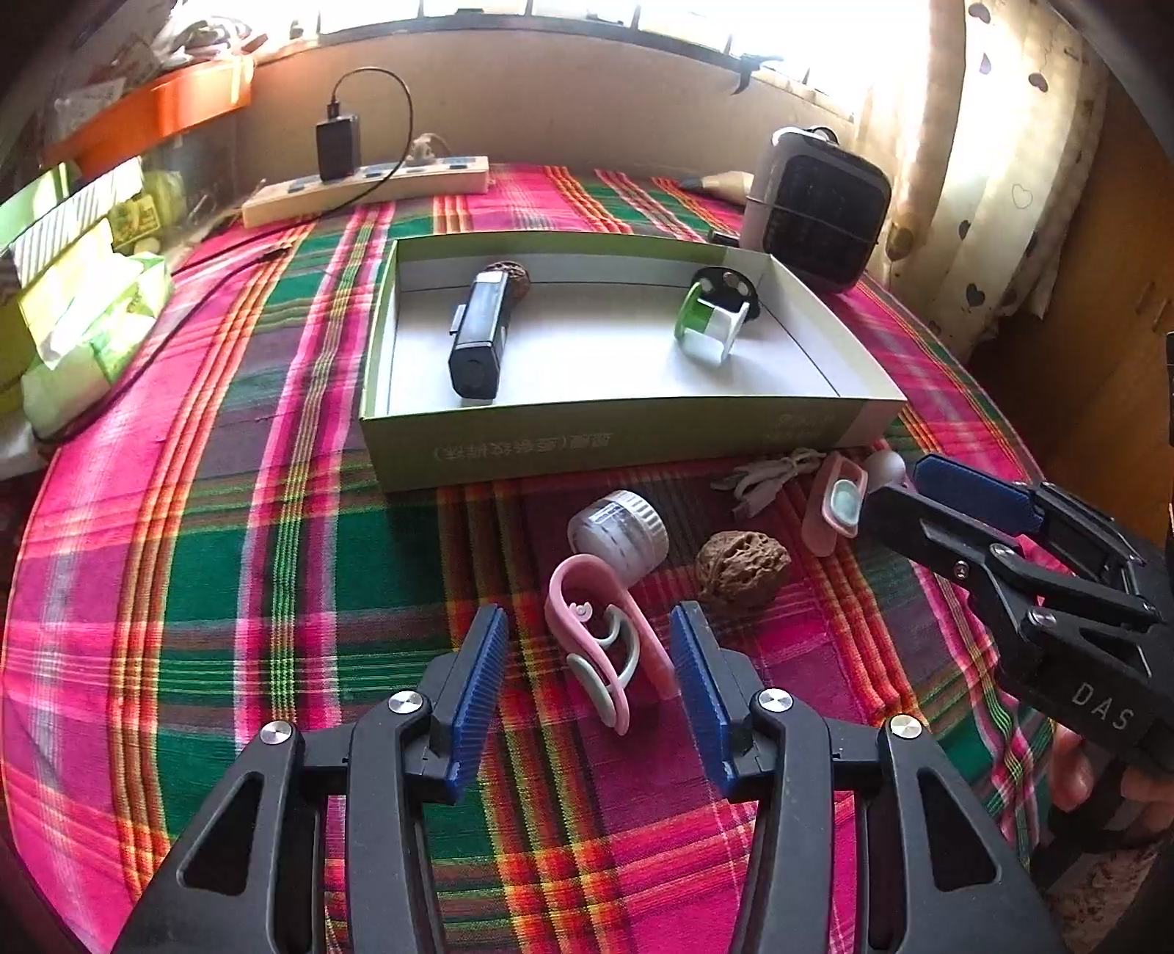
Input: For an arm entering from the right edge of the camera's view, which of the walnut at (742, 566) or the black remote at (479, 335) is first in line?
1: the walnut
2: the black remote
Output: 1: the walnut
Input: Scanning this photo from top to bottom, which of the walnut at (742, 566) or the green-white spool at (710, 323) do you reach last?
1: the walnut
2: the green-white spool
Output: 1: the walnut
